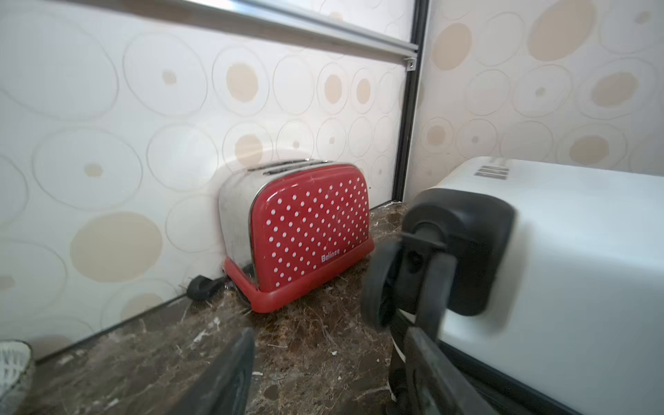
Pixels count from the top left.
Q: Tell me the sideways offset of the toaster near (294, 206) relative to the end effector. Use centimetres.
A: left: 5.2 cm
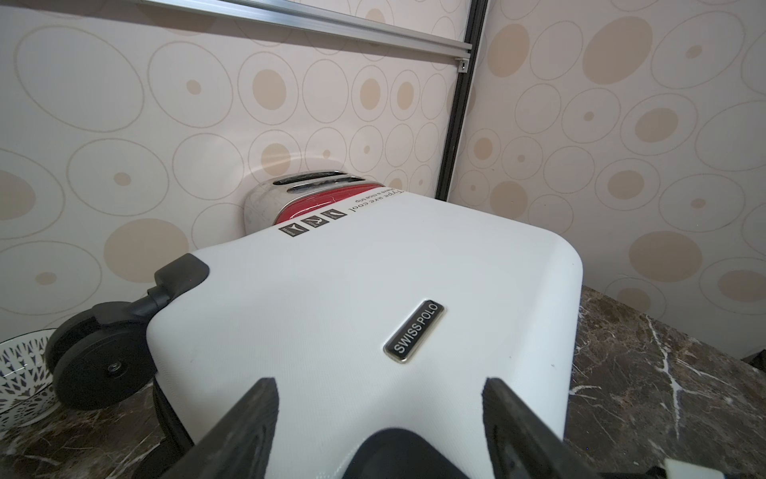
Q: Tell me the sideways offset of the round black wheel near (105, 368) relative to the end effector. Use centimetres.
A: left: 18.2 cm
